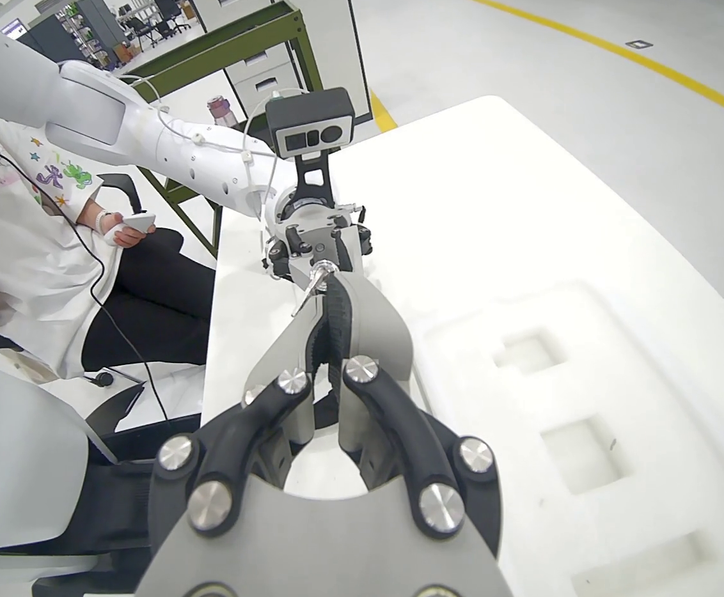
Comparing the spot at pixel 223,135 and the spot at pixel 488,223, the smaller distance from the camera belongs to the spot at pixel 223,135.
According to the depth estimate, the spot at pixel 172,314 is 70.6 centimetres from the camera.
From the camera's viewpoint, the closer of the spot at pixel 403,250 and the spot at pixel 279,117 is the spot at pixel 279,117.
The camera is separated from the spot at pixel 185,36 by 388.9 centimetres.
